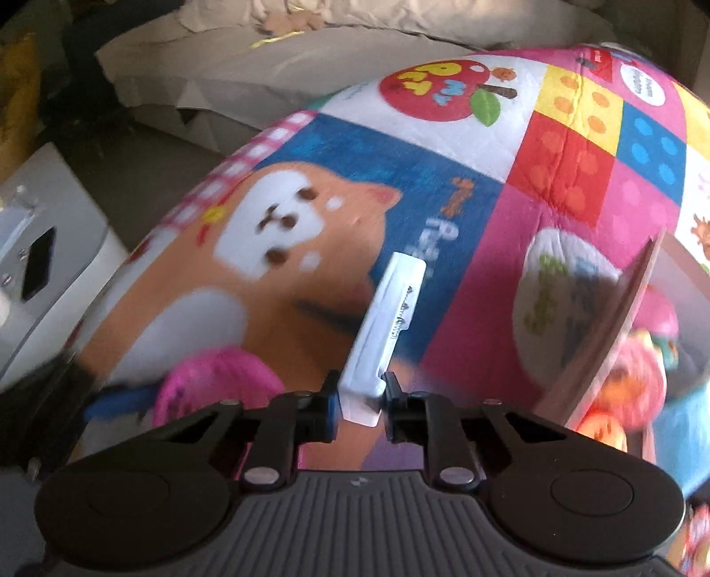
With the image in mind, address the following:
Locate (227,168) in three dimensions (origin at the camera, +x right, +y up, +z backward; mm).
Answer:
(-123, 122, -274)

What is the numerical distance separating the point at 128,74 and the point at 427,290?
1864mm

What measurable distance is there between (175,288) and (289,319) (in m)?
0.09

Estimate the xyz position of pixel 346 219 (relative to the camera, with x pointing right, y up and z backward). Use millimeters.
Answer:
(-10, 59, -242)

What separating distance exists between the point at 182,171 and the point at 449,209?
1.28m

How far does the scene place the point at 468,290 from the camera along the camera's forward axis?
21.0 cm

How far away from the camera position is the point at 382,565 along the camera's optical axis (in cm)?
3.6

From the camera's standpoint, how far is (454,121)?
27.6 centimetres

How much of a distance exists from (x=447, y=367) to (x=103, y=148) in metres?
2.26

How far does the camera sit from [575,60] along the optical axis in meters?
0.26

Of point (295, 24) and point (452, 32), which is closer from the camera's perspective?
point (452, 32)

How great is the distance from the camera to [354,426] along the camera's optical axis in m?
0.17

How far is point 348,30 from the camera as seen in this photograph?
2.948 ft

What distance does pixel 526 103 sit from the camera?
0.856ft

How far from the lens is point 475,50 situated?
769mm

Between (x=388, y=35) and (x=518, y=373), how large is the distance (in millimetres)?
1130

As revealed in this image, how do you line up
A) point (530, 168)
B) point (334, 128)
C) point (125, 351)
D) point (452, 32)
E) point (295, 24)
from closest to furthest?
point (125, 351) < point (530, 168) < point (334, 128) < point (452, 32) < point (295, 24)

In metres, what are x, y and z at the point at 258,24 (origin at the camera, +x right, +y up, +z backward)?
(-0.474, 1.294, -1.099)

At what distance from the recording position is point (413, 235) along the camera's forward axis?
9.29 inches

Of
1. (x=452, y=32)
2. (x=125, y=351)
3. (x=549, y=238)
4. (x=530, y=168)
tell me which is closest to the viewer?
(x=125, y=351)

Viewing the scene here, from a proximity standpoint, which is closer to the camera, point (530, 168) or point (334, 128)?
point (530, 168)

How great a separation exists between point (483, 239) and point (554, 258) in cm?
6.2

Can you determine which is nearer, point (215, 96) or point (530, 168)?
point (530, 168)
